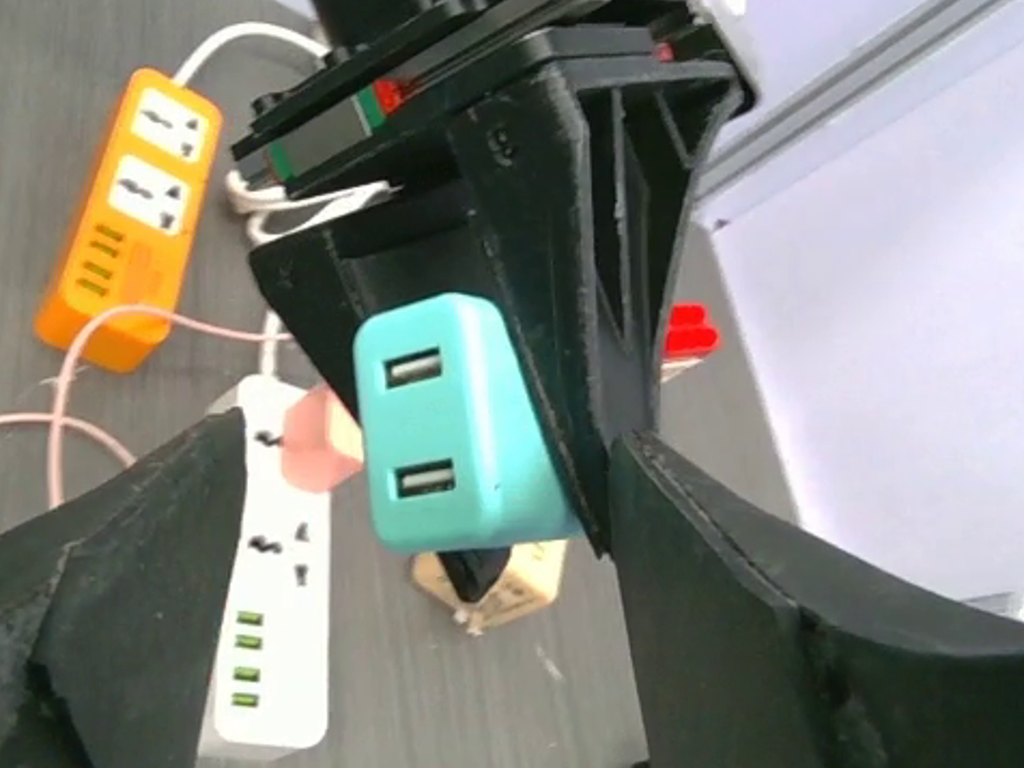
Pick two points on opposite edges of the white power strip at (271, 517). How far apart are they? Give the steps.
Physical span ≈ 16.2 cm
Endpoints: (262, 758), (277, 380)
Span in pixels = √((277 - 262)² + (758 - 380)²) = 378 px
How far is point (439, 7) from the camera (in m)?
0.149
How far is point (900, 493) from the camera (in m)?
0.733
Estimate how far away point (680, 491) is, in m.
0.110
